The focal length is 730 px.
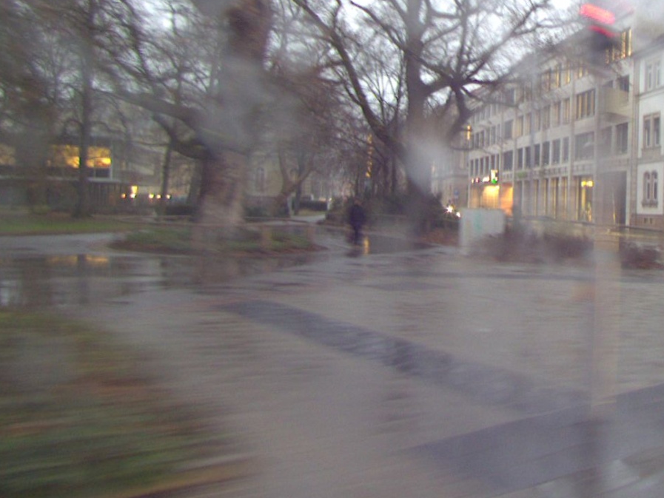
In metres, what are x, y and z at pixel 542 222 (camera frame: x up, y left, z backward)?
(0.72, -5.98, -20.35)

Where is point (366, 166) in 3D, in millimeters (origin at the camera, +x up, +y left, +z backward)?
(6943, -3088, -64266)

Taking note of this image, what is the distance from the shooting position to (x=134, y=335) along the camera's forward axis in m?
8.00

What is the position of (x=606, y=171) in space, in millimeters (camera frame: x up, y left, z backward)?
(5931, -21749, -55631)

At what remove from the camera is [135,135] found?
5036cm

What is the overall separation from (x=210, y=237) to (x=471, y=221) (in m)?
7.98

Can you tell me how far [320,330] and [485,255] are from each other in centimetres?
1203

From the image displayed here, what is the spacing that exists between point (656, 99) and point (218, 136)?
1404 inches

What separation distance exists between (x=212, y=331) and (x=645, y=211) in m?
46.1

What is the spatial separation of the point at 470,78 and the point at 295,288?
2423 centimetres

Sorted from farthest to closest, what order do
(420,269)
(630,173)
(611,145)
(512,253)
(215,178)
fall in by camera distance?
(611,145) → (630,173) → (215,178) → (512,253) → (420,269)

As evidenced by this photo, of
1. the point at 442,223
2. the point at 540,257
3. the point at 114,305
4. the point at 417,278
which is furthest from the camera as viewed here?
the point at 442,223

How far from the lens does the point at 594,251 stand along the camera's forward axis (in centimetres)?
1741

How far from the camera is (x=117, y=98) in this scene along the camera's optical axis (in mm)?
20241

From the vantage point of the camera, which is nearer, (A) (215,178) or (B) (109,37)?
(B) (109,37)

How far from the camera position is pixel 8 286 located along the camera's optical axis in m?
7.93

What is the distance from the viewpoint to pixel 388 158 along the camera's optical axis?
48948mm

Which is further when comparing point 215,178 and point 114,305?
point 215,178

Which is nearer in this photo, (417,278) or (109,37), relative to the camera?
(417,278)

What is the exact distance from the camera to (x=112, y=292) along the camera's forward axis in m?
11.3

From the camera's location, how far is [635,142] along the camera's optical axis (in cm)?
4987

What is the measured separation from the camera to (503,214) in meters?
23.1

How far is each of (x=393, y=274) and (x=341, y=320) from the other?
5330mm
